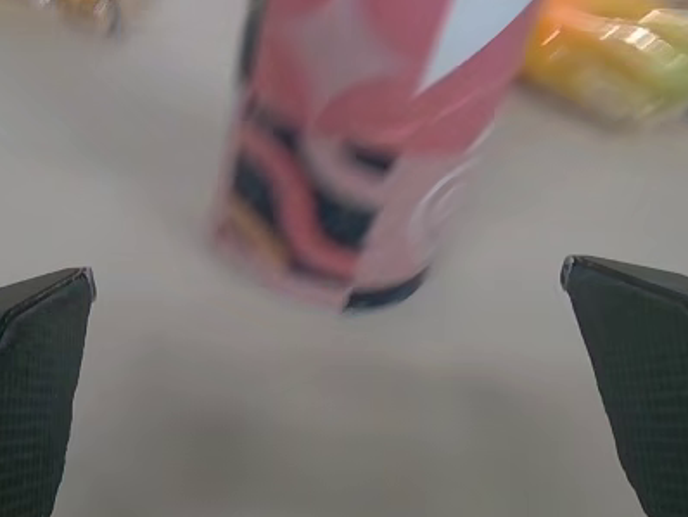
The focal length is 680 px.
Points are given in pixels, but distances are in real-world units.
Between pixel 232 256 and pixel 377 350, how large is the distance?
0.046 metres

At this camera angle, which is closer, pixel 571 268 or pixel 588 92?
pixel 571 268

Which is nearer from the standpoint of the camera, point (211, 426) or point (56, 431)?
point (56, 431)

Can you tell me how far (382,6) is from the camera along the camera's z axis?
138 mm

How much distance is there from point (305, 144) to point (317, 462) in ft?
0.234

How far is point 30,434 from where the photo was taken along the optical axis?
0.073m

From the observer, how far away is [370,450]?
136 millimetres

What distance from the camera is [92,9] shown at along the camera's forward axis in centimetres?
26.9

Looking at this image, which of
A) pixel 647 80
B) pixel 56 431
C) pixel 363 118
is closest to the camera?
pixel 56 431

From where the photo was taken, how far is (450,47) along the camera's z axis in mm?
145

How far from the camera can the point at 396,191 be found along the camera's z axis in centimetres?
16.5

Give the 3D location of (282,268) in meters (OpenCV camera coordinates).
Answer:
(-0.016, 0.003, 0.180)

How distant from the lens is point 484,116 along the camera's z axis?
0.165 meters

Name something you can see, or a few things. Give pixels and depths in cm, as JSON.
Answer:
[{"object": "tube", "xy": [396, 68], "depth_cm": 14.6}]

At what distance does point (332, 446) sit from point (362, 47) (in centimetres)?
8.2

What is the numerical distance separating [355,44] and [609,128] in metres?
0.237

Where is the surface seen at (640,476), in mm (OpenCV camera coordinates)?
(37, 27, 87)

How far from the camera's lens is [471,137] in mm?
167
